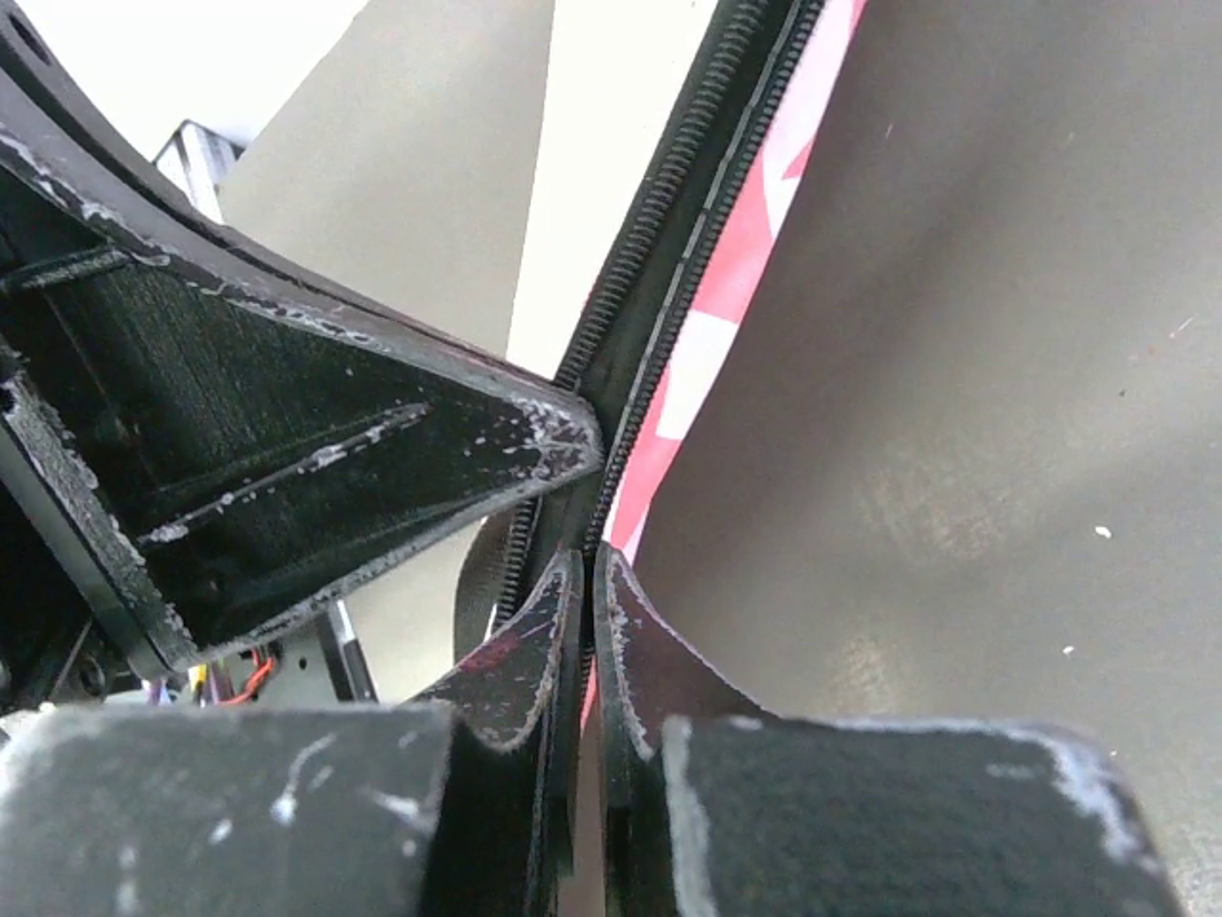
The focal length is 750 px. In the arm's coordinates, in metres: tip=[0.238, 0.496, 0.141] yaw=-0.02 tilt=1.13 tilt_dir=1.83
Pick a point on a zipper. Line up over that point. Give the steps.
Zipper: pixel (642, 295)
Where the gripper would land: (774, 580)
Offset right in the picture: about 0.018 m, after correcting for the viewing angle (in raw pixels, the point is left of the landing spot)
Offset up in the picture: about 0.048 m
Picture right, in the arm's axes = (cos(yaw), sin(yaw)) = (cos(-0.02), sin(-0.02)) = (1.000, -0.020)
Picture up, in the arm's axes = (-sin(yaw), cos(yaw)) = (0.020, 1.000)
Move = offset right * picture right + offset up * picture up = 0.018 * (1.000, -0.020) + 0.048 * (0.020, 1.000) = (0.019, 0.048) m
Goal = tip + move = (0.238, 0.496) + (0.019, 0.048) = (0.257, 0.544) m
Length of the move = sqrt(0.019^2 + 0.048^2) = 0.052 m
Lined up before the move (within 0.02 m)? 0.052 >= 0.02, so no
